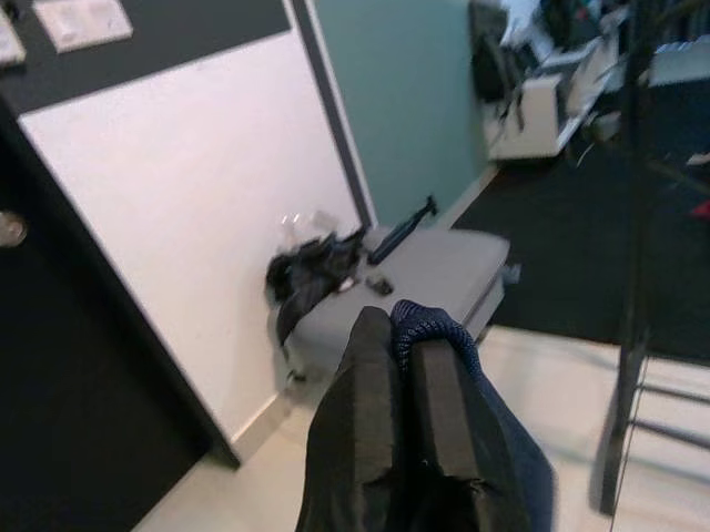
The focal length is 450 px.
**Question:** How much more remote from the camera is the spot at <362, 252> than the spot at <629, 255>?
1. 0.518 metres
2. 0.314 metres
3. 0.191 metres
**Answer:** 1.

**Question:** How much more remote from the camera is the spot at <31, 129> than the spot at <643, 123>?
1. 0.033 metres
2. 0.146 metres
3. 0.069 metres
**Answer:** 2.

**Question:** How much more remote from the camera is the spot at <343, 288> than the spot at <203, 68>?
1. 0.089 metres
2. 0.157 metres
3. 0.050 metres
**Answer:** 2.

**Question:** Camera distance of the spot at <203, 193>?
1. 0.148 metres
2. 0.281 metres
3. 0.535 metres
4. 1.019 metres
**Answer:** 4.

